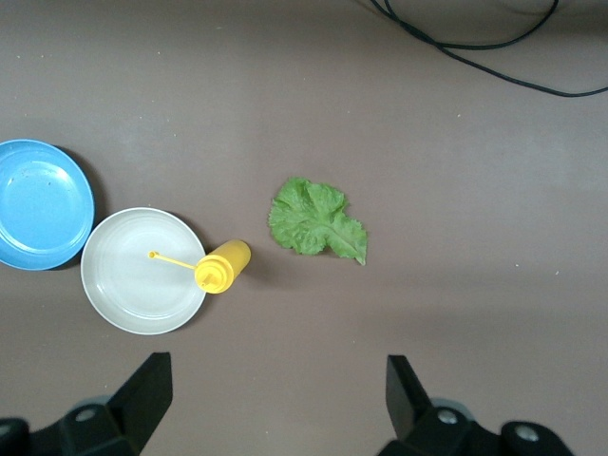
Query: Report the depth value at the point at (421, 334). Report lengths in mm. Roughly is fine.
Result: 587 millimetres
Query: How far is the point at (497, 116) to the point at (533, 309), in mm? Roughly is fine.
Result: 308 millimetres
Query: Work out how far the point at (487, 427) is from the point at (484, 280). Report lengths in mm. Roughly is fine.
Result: 248 millimetres
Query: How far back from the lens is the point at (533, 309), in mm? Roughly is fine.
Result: 580 millimetres
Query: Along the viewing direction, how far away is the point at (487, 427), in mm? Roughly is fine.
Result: 602 millimetres
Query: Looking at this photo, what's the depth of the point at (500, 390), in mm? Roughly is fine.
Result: 595 millimetres
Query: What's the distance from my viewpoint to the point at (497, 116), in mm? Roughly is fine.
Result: 549 millimetres
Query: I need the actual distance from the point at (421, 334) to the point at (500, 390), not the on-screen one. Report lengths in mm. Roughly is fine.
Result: 163 millimetres
